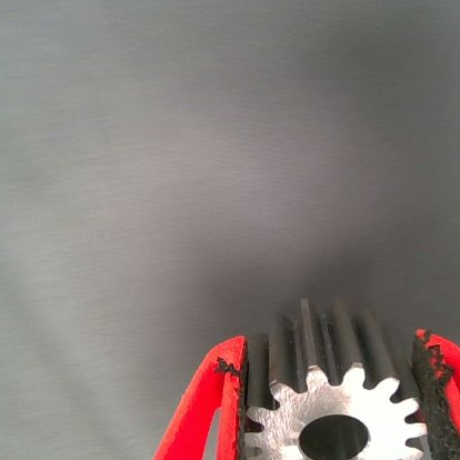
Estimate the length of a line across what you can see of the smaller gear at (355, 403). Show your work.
Actual size ≈ 3.3 cm
Edge pixels: (247, 397), (418, 407)
Size in the image = sqrt((418 - 247)^2 + (407 - 397)^2) = 171 px
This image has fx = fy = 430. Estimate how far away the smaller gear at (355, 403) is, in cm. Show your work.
Distance = focal length * actual size / size in the image = 430 * 3.3 / 171 = 8.3 cm
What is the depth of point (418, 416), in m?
0.086
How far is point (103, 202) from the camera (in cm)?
10.5
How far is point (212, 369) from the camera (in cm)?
7.9
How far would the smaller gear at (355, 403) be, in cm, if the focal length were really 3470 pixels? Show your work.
Distance = focal length * actual size / size in the image = 3470 * 3.3 / 171 = 67.0 cm
